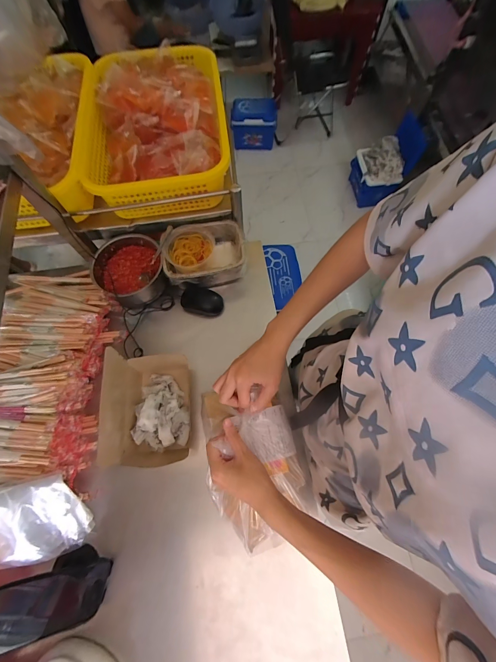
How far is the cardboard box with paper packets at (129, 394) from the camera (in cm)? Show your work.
Edge pixels: (143, 356), (143, 468)
Actual span: about 21.8 cm
Apparent span = 468 - 356 = 112 px
Focal length: about 280 px
Distance = focal length * actual span / apparent span = 280 * 21.8 / 112 = 54.5 cm
